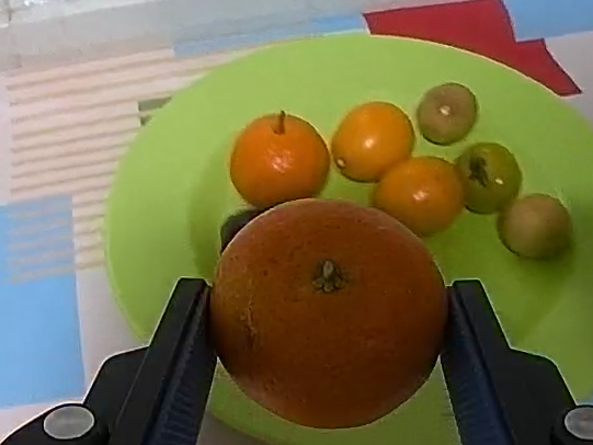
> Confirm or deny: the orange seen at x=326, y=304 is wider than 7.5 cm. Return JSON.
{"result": false}
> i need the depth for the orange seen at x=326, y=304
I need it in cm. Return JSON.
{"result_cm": 9.8}
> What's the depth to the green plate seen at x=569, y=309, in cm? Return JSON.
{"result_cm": 23.2}
